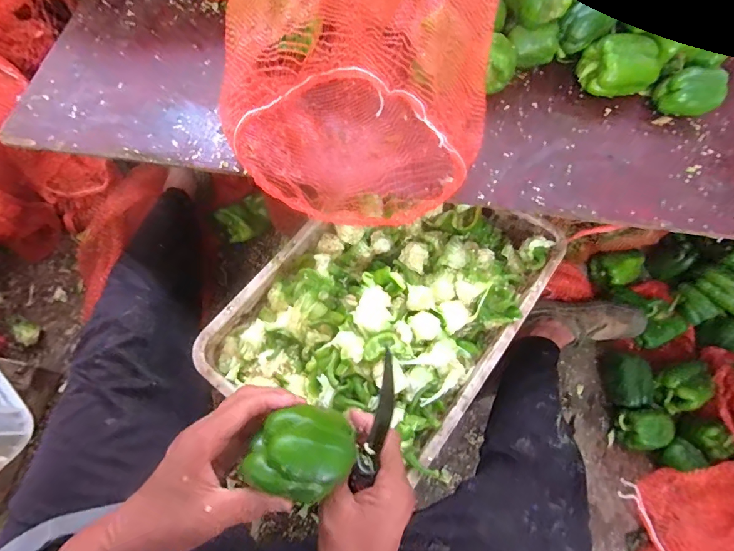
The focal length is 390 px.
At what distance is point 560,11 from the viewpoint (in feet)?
1.91

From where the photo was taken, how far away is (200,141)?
1.943 ft

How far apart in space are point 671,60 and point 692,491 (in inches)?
29.18

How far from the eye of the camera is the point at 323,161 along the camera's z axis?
1.932 feet

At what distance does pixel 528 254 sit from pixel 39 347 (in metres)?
1.00

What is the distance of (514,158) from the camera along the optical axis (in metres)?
0.60

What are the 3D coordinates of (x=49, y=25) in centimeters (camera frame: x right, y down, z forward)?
(-64.8, -50.9, 79.9)

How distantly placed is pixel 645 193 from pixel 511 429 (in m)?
0.41

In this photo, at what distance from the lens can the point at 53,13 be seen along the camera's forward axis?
797 mm

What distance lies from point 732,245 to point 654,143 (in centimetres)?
36.7

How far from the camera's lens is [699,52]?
2.060 feet

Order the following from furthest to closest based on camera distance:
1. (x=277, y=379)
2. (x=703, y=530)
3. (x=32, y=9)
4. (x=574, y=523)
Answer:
(x=32, y=9)
(x=703, y=530)
(x=277, y=379)
(x=574, y=523)

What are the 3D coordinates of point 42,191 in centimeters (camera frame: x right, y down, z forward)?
(-72.6, -18.8, 87.6)

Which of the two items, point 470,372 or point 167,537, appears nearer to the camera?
point 167,537

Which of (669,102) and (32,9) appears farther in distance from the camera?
(32,9)

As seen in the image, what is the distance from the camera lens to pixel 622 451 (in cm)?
77.9

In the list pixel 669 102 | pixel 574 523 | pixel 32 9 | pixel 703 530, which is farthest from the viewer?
pixel 32 9

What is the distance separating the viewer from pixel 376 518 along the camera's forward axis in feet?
1.08

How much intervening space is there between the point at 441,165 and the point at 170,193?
0.59 m

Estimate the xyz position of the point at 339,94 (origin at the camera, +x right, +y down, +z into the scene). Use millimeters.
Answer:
(-44, -287, 621)

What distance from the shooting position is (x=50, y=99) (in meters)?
0.61

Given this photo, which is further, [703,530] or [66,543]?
[703,530]

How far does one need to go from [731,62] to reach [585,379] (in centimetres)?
63.7
